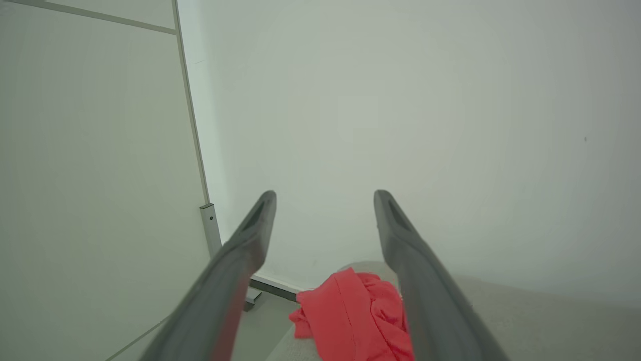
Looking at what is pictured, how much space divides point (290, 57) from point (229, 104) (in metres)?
0.266

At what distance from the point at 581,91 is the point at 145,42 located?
0.987 meters

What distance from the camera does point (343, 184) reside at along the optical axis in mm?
680

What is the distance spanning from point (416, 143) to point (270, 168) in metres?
0.440

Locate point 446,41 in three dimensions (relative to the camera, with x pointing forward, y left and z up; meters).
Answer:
(0.505, -0.264, 0.316)

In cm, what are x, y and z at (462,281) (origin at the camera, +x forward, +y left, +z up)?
(57.8, -33.8, -21.5)

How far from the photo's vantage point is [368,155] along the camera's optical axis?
2.070 feet

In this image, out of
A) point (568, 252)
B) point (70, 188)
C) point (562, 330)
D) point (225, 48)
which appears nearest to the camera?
point (562, 330)

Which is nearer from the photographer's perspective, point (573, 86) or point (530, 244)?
point (573, 86)

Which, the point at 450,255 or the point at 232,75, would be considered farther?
the point at 232,75

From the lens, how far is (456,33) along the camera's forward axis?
49.4 cm

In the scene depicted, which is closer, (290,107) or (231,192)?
(290,107)

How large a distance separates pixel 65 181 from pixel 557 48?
105.0cm

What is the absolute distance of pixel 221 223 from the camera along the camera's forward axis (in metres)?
0.940

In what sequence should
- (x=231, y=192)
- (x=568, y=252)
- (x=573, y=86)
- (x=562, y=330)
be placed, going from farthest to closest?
(x=231, y=192) > (x=568, y=252) > (x=573, y=86) > (x=562, y=330)

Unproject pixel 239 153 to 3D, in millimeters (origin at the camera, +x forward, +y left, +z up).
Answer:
(826, 279, 130)

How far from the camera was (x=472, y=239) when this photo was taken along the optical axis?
0.560 m

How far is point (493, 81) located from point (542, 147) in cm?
16.3

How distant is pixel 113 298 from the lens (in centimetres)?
64.0

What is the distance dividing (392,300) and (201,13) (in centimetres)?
96.6

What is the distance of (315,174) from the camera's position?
715mm

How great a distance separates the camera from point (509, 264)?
0.537 metres

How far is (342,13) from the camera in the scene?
583mm
